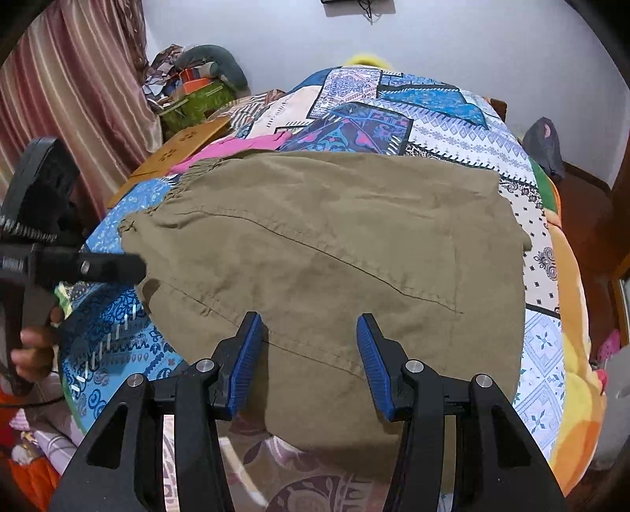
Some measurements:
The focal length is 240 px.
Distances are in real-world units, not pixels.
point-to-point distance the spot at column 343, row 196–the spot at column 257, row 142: 360 millimeters.
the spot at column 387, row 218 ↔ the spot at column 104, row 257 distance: 192 millimeters.
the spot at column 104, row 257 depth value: 100 millimeters.
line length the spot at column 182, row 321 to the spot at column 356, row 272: 105 millimeters.
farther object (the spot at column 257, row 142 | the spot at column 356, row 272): The spot at column 257, row 142.
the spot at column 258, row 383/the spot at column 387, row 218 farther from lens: The spot at column 387, row 218.
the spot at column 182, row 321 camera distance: 122 millimeters.
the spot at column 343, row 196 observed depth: 195 millimeters.
